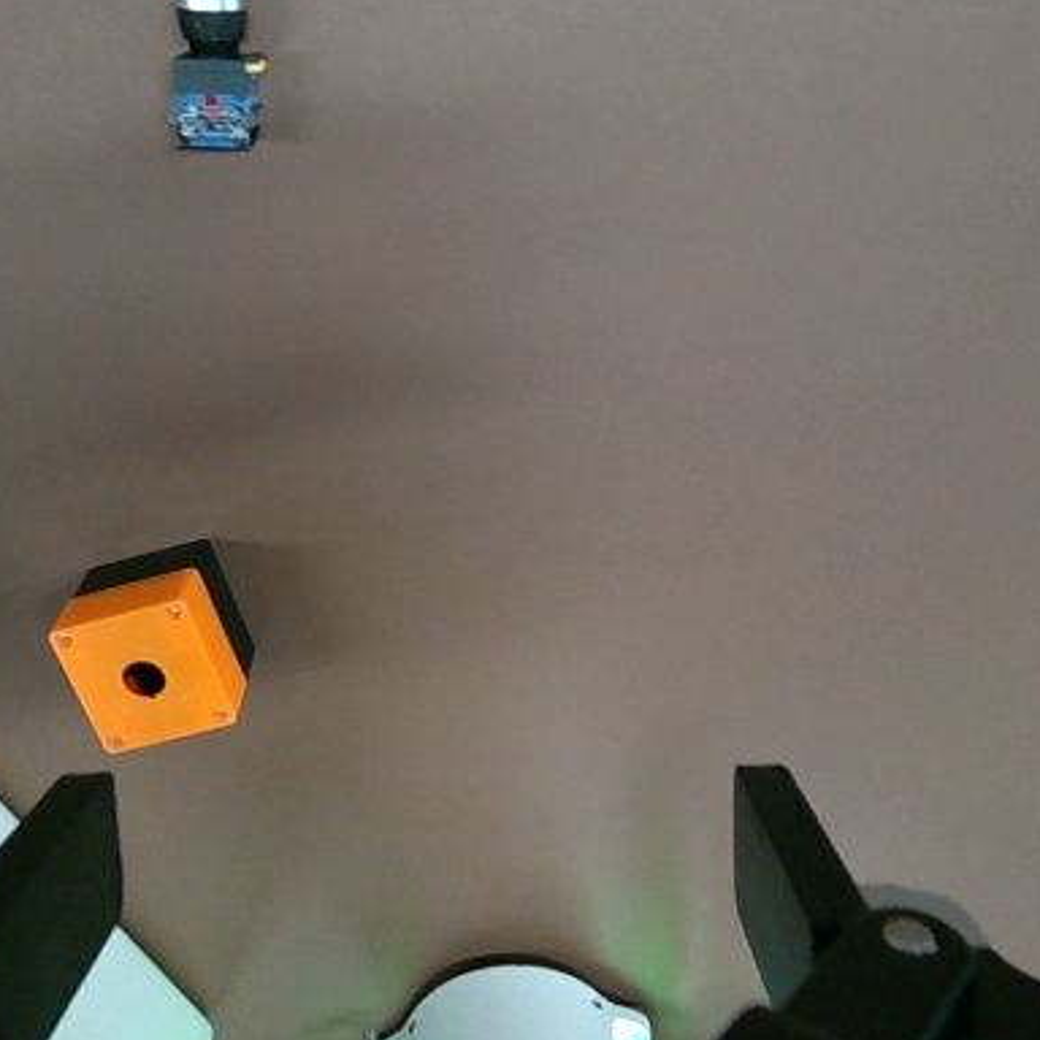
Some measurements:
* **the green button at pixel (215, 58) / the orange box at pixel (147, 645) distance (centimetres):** 29
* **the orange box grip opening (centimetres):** 9
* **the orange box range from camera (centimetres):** 52
